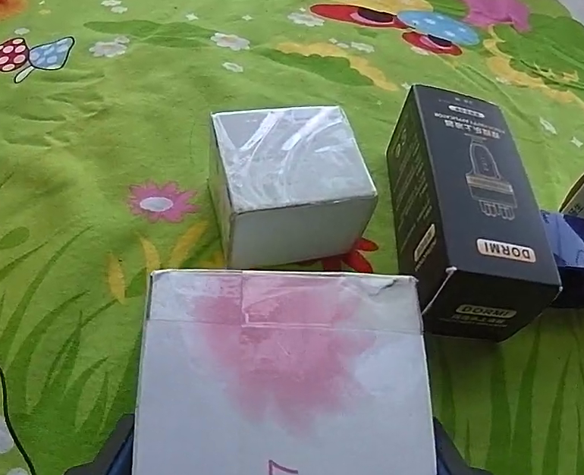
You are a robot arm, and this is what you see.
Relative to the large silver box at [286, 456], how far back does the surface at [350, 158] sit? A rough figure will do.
approximately 5 cm
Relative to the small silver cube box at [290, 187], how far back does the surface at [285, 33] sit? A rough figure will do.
approximately 11 cm
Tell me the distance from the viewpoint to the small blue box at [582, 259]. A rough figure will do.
approximately 14 cm
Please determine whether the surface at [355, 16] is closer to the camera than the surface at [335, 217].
nope
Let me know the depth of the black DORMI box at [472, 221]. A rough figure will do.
approximately 12 cm
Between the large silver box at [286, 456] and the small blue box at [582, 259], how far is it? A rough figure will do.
approximately 12 cm
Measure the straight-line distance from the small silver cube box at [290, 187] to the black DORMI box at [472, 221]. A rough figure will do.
approximately 5 cm
